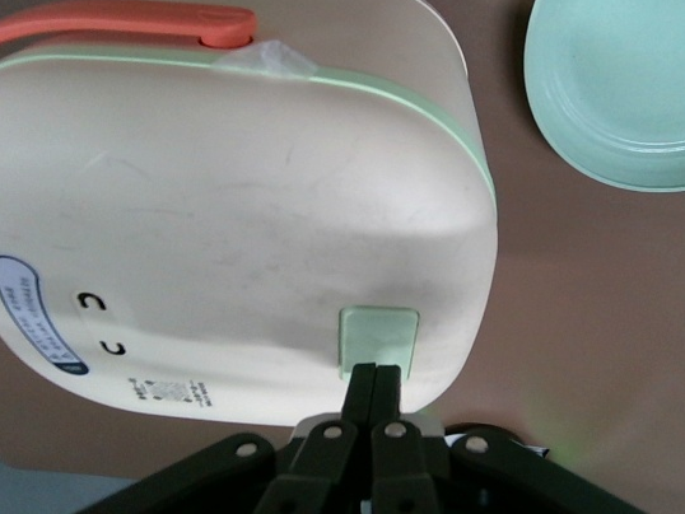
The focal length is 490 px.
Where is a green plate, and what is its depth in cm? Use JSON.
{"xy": [680, 43], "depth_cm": 27.7}
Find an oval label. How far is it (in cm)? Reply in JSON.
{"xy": [31, 317], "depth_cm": 16.3}
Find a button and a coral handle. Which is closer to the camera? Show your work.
Button: pixel (378, 342), depth ≈ 16.6 cm
Coral handle: pixel (127, 24), depth ≈ 14.4 cm
Compare the depths: 14.4 < 16.6
Closer to the camera: coral handle
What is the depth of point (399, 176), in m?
0.14
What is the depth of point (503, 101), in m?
0.31
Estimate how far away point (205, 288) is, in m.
0.15
